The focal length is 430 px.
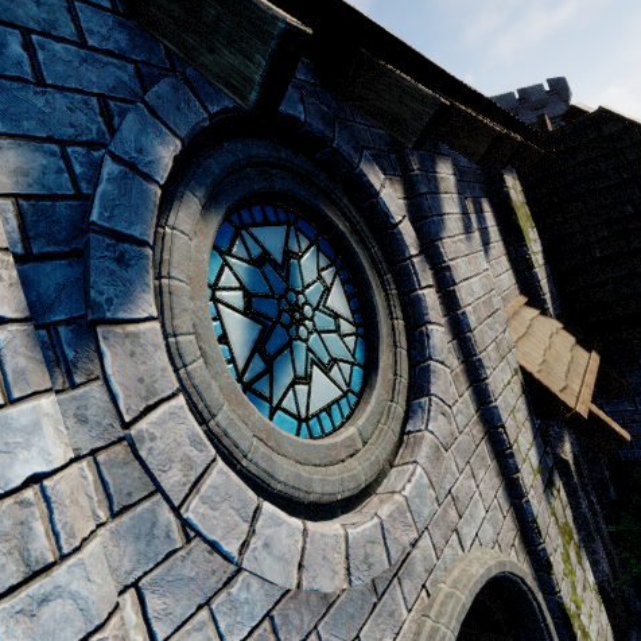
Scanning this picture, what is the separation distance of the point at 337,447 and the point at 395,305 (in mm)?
1121

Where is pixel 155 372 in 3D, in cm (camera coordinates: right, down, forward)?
(-52, 16, 133)

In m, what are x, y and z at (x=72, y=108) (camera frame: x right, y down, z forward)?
(-0.82, -0.70, 1.34)

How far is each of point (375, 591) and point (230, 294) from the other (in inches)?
57.9

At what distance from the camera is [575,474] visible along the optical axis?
4.90m

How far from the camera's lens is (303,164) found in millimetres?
2465

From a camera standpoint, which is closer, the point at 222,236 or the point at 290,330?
the point at 222,236

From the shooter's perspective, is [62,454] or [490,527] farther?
[490,527]

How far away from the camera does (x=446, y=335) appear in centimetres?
324

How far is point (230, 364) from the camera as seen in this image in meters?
1.94

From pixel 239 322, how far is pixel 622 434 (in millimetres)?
4131

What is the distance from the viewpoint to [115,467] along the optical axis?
1.22 meters

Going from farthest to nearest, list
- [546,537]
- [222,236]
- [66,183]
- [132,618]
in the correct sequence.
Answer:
[546,537] → [222,236] → [66,183] → [132,618]

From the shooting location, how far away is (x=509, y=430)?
3.45m

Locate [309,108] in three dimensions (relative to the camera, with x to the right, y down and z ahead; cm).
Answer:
(-7, -122, 241)

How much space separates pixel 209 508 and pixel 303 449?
2.27 feet

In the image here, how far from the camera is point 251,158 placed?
2.14 m

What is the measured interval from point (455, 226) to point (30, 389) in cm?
337

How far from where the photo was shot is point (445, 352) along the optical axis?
120 inches

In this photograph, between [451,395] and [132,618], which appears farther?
[451,395]

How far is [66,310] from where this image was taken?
1202mm

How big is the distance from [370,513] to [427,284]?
163 cm

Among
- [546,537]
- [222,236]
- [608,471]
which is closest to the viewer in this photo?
[222,236]
